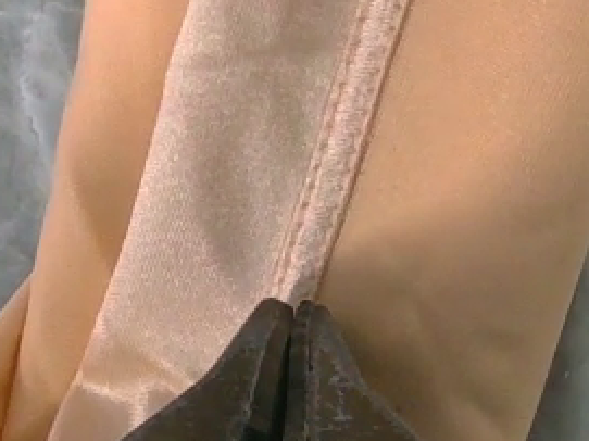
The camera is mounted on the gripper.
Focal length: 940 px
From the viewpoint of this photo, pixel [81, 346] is 17.1 cm away.
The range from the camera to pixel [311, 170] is 14.4 cm.
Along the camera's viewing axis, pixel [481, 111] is 13.3 cm out.
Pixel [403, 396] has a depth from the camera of 14.5 cm.
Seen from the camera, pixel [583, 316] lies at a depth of 14.0 cm.
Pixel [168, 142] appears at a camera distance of 15.2 cm.
